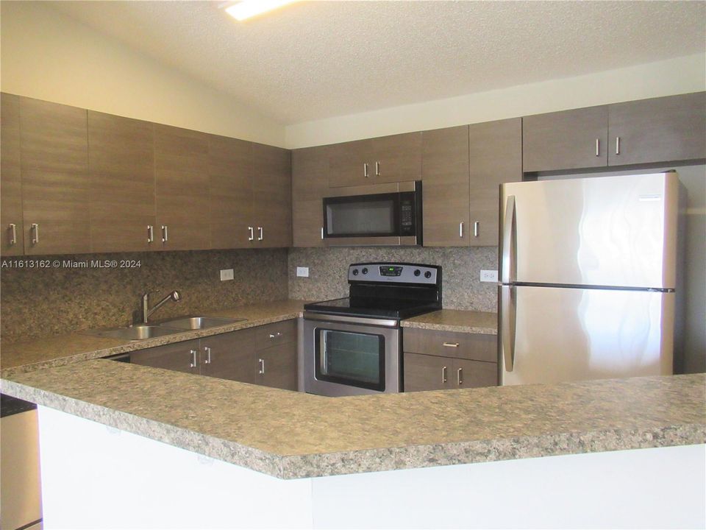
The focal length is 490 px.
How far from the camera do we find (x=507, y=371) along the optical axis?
2.52 metres

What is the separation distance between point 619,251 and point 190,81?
2875 millimetres

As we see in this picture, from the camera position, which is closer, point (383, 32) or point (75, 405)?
point (75, 405)

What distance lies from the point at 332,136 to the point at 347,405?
321cm

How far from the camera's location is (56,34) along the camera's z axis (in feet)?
8.75

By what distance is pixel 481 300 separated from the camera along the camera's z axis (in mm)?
3404

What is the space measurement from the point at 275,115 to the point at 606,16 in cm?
248

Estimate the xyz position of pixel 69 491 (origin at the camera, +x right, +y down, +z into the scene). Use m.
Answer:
(-0.84, 0.67, 1.45)

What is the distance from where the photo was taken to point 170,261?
3.33 metres

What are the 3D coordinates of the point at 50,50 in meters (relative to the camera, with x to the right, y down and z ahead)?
(-1.63, -1.16, 2.64)

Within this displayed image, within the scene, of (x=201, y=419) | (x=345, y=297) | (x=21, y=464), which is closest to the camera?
(x=201, y=419)

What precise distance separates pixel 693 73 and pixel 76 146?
3293 millimetres

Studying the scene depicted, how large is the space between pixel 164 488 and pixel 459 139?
2.61 m

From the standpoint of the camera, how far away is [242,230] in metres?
3.44

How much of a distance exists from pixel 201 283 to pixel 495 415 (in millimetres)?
2904

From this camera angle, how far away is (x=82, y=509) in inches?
55.7

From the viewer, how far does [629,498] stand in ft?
3.25

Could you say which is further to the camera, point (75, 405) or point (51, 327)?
point (51, 327)

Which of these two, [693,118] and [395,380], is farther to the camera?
[395,380]

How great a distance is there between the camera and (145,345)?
251 centimetres

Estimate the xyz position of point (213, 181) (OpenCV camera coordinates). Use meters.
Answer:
(-0.92, -0.55, 3.22)

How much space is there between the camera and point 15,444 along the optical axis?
2.09 metres

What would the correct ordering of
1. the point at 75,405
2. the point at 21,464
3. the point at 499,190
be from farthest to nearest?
the point at 499,190 → the point at 21,464 → the point at 75,405
